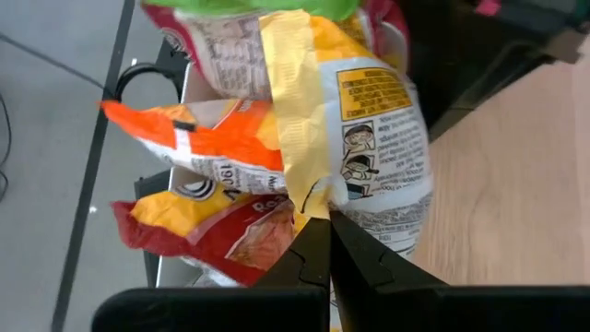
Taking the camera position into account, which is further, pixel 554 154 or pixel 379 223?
pixel 554 154

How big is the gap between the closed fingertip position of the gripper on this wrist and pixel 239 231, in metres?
0.040

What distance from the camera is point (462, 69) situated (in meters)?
0.127

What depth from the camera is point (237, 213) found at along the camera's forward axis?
0.437ft

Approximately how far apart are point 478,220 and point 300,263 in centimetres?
18.7

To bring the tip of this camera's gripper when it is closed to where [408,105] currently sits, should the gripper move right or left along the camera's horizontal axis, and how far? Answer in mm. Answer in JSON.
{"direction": "right", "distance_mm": 31}

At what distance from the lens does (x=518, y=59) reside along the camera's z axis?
11.3 cm

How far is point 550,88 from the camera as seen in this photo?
21.0 cm

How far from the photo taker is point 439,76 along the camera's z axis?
0.444ft

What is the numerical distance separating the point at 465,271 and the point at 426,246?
29 millimetres

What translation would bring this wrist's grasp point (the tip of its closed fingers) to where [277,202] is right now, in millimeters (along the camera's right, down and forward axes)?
(-19, -4, 25)

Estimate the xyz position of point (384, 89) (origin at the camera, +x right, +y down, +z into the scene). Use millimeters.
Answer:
(31, -28, 104)

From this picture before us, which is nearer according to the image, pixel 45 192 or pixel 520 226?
pixel 520 226

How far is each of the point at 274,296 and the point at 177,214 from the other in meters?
0.110

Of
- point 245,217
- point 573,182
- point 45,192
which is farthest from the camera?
point 45,192

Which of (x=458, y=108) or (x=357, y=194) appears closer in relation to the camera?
(x=357, y=194)

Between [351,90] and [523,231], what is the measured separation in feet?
0.587

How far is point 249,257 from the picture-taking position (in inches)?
4.75

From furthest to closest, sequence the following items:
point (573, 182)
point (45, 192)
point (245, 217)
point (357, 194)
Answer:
1. point (45, 192)
2. point (573, 182)
3. point (245, 217)
4. point (357, 194)

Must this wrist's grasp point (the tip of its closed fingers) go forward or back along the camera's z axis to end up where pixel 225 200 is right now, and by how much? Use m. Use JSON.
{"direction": "forward", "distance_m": 0.028}

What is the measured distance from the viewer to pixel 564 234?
19.2cm

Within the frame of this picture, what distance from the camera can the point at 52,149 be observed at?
3.904ft

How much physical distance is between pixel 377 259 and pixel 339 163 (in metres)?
0.040

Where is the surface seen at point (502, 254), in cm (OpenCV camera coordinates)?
(13.8, 5.7, 19.9)

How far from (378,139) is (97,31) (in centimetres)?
143.5

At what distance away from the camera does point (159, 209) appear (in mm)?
133

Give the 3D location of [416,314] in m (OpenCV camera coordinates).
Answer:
(0.017, 0.020, 0.042)
